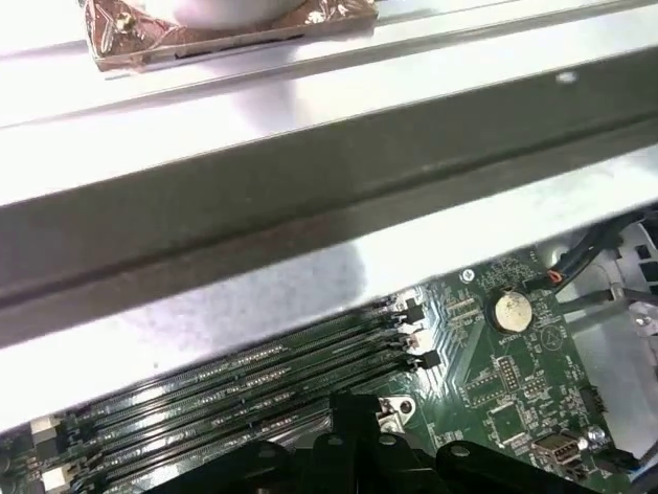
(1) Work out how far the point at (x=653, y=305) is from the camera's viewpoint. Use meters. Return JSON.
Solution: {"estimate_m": 0.230}
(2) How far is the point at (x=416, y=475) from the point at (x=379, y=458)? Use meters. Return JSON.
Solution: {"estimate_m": 0.013}
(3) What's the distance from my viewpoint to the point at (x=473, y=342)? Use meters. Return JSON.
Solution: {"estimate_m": 0.201}
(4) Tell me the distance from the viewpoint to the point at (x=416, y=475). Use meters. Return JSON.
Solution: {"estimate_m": 0.094}
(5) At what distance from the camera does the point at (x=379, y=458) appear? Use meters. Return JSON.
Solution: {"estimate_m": 0.105}
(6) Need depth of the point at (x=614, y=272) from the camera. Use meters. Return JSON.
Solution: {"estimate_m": 0.240}
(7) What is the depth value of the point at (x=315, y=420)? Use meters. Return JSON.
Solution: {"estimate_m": 0.180}
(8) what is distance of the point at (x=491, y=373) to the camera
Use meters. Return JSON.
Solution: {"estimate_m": 0.200}
